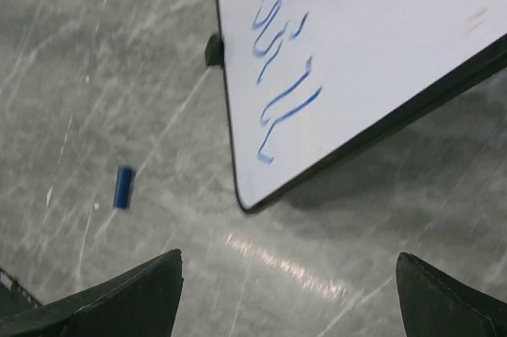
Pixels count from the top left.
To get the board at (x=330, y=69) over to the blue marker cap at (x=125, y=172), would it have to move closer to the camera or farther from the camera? farther
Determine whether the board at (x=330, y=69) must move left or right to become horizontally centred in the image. left
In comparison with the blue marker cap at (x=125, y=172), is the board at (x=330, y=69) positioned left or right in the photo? right
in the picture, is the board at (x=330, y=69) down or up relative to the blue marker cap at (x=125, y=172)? up
